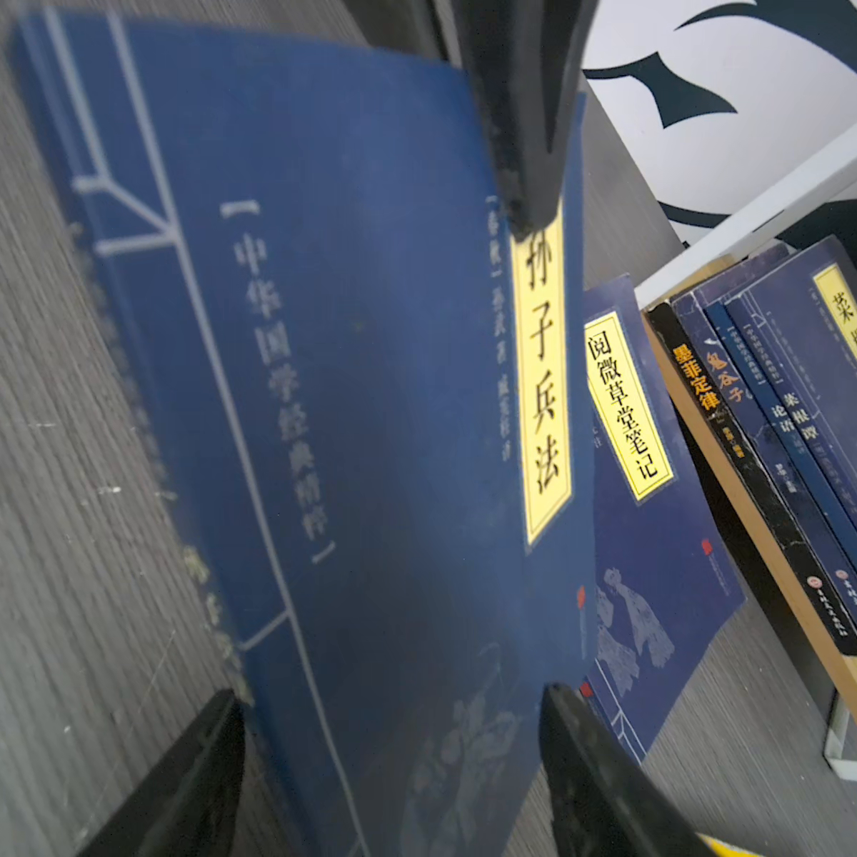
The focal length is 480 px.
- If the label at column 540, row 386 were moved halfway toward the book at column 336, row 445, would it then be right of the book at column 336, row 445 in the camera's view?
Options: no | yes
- yes
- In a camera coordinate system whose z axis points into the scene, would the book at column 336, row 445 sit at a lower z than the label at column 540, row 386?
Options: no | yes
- yes
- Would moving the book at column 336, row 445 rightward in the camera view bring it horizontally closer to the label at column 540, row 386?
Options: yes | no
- yes
